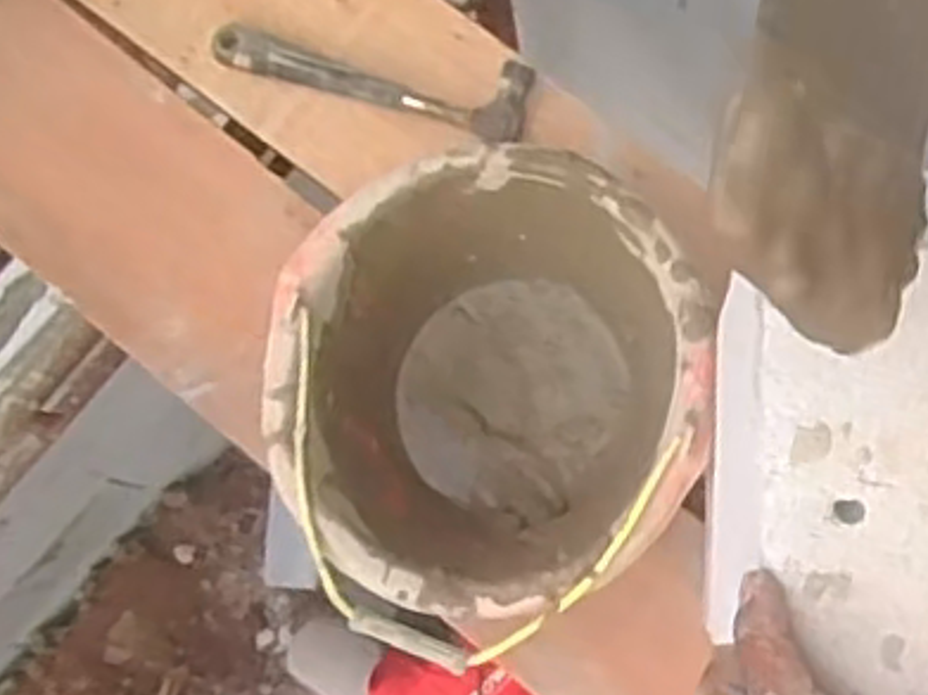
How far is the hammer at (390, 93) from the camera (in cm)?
106.8
